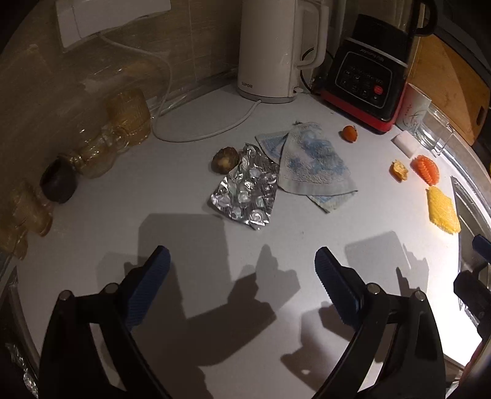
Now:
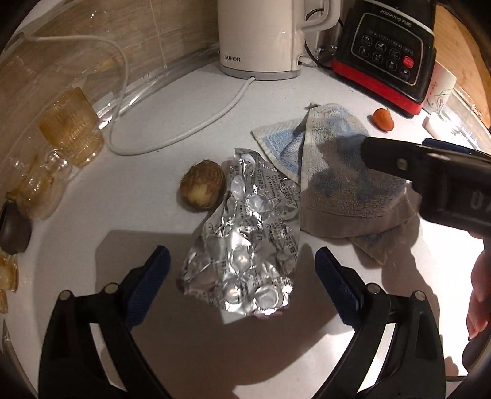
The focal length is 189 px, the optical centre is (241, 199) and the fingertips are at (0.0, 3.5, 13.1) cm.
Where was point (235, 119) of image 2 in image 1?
[245, 128]
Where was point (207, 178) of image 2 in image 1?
[230, 154]
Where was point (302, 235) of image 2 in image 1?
[278, 190]
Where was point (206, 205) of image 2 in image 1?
[227, 168]
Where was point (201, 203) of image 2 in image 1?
[225, 166]
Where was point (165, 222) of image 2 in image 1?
[201, 178]
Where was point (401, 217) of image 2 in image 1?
[346, 189]
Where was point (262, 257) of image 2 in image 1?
[256, 197]
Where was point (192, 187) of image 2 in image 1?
[221, 158]
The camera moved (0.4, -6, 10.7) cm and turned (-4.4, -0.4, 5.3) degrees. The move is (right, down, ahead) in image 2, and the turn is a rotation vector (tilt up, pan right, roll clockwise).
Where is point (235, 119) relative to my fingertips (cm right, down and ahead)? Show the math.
Same point in image 1: (245, 128)
Lens distortion: small
Corrected for the turn = (245, 128) rotated by (4.4, 0.4, -5.3) degrees = (239, 111)
Shift in y = 111 - 119 = -8 px, too small to triangulate
Estimated depth ~ 20.0 cm
Right of the camera ~ -0.7 cm
Down from the camera ~ -9.1 cm
Offset = (right, down, depth) - fingertips = (-0.7, -9.1, 20.0) - (0.0, 3.5, 13.1) = (-0.7, -12.6, 6.9) cm
Between the fingers? no
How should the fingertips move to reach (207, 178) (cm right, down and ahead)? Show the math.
Same point in image 1: (230, 154)
Lens distortion: small
Corrected for the turn = (230, 154) rotated by (4.4, 0.4, -5.3) degrees = (226, 140)
Shift in y = 140 - 178 = -38 px
Pixels from centre = 140 - 199 = -59 px
Depth = (focal length * move down - pixels from centre * move ahead) / shift = (189 * (-6) - (-59) * 10.7) / (-38) = (-1134 - (-631.3)) / (-38) = -502.7 / (-38) = 13.2 cm
Right of the camera = (x - centre x) * depth / focal length = (207 - 241) * 13.2 / 189 = -2.4 cm
Down from the camera = (y - centre y) * depth / focal length = (178 - 199) * 13.2 / 189 = -1.5 cm
Offset = (right, down, depth) - fingertips = (-2.4, -1.5, 13.2) - (0.0, 3.5, 13.1) = (-2.4, -5.0, 0.1) cm
Between the fingers? no
